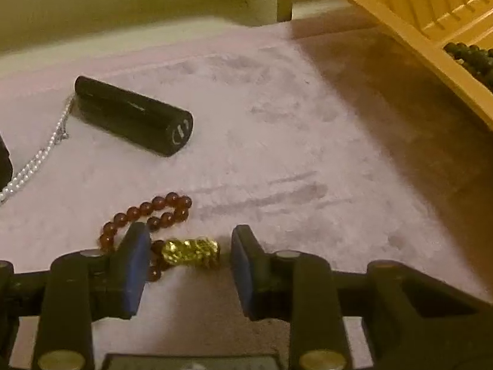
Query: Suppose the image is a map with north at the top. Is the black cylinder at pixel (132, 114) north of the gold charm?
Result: Yes.
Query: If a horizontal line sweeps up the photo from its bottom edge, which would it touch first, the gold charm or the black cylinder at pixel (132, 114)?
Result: The gold charm.
